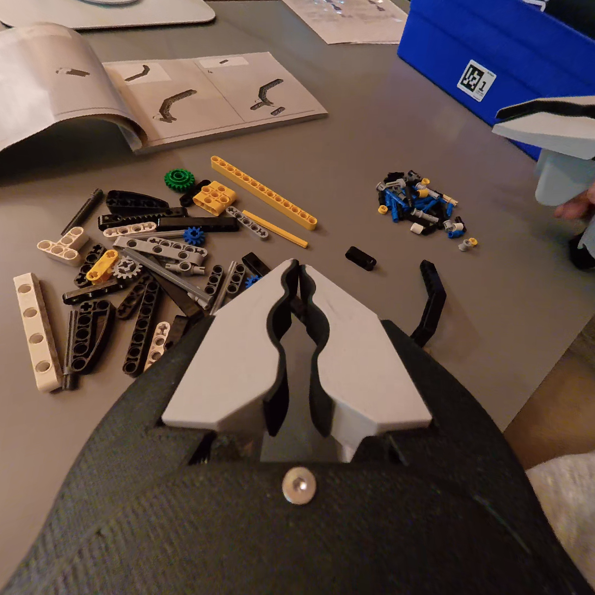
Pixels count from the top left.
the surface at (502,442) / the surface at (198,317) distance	15.2 centimeters
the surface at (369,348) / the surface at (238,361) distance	3.8 centimeters
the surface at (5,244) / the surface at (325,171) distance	23.6 centimeters
